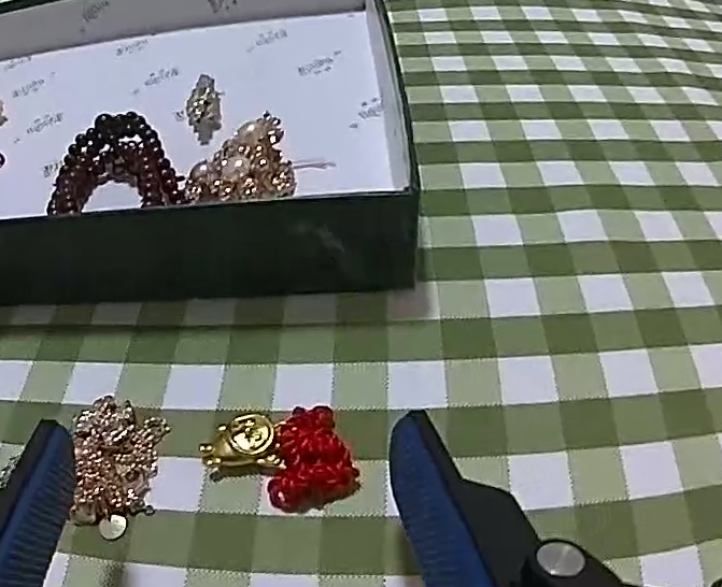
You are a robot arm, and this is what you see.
How far off is the point at [640, 430] from whoever took this picture?
Answer: 15.4 centimetres
Which one is more distant from the lens: the point at [55, 355] or the point at [582, 32]?
Answer: The point at [582, 32]
Please give distance of the point at [640, 430] from the point at [582, 32].
Answer: 23.3 centimetres
Please give distance of the point at [260, 14] from the point at [613, 254].
Answer: 22.9 centimetres
does the point at [613, 254] sit further than 9.6 centimetres away from the lens
Answer: Yep
Distance from camera to the point at [90, 533]: does it exceed 6 centimetres?
Answer: Yep
Has the point at [687, 160] got more than 38 centimetres of space between it and the camera?
Answer: Nope
What's the range from the camera to the point at [260, 14]?
Answer: 32.8 centimetres
